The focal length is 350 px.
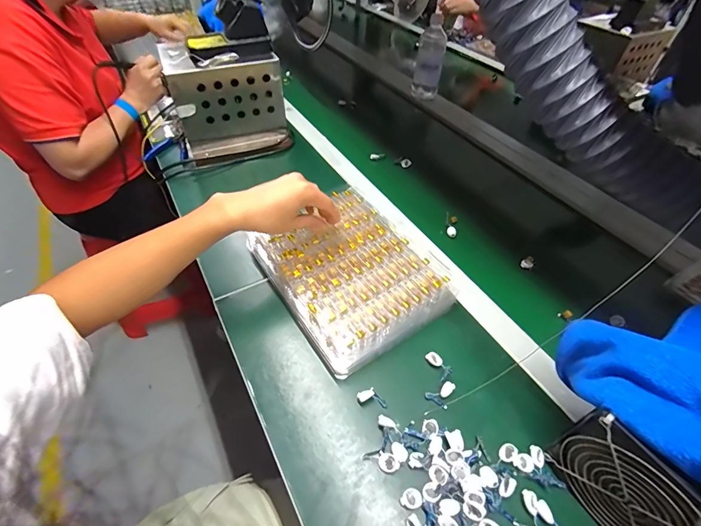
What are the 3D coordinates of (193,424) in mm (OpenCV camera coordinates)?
(-469, 483, 1054)

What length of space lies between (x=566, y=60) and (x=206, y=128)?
24.41 inches

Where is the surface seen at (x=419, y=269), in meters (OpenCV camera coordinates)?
(0.094, 0.010, 0.478)

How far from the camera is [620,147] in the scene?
334mm

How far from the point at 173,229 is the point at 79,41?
688 mm

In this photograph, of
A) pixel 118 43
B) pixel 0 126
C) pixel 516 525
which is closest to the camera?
pixel 516 525

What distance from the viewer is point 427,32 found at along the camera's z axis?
0.858 metres

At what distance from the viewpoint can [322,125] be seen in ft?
3.904

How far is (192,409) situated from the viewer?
1069 millimetres

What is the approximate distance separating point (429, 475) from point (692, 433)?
0.209m

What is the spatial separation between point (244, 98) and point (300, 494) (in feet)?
2.168

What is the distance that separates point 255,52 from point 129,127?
0.391 m

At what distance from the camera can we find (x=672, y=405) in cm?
25.7

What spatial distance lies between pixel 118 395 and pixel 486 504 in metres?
1.012

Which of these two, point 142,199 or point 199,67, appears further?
point 142,199

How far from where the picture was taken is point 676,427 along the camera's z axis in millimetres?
247

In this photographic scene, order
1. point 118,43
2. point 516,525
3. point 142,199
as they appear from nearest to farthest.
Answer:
point 516,525 < point 142,199 < point 118,43

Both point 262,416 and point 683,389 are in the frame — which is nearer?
point 683,389

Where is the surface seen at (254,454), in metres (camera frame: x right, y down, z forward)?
(-0.313, 0.629, 1.155)

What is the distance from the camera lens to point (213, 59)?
625 mm

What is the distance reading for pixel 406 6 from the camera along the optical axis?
1.479 metres

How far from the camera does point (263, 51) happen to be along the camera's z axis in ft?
2.188

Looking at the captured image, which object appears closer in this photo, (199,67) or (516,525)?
(516,525)
